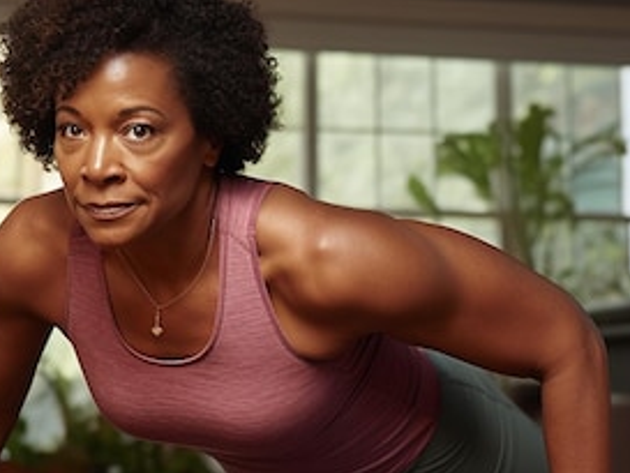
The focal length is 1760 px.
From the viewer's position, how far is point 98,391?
7.07 feet

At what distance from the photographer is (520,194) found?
28.4 feet

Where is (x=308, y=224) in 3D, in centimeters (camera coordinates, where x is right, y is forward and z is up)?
(-1, 202, 1)

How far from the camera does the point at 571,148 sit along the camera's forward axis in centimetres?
882

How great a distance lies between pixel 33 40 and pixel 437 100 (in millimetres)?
6908

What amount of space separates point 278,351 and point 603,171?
7.12 metres

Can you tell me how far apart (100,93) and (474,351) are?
53 cm

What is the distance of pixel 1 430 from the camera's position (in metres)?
2.26

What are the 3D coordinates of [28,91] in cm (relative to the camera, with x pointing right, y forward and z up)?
(-33, 205, 17)

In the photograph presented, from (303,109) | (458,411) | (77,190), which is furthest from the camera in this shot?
(303,109)

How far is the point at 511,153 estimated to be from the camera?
8764 mm

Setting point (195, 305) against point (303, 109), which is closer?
point (195, 305)

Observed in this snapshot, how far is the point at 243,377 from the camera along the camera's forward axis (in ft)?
6.80

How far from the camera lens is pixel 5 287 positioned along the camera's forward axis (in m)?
2.17

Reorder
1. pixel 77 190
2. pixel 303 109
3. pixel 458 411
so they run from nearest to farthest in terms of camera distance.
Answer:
pixel 77 190, pixel 458 411, pixel 303 109

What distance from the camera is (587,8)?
29.5 ft

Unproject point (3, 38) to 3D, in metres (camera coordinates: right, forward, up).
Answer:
(-0.38, 2.16, 0.24)

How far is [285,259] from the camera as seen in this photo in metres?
2.02

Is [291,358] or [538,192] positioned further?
[538,192]

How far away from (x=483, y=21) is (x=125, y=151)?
7.07m

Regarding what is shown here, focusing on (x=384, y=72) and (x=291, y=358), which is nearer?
(x=291, y=358)

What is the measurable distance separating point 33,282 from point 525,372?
610mm

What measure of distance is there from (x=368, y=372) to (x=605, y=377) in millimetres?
302
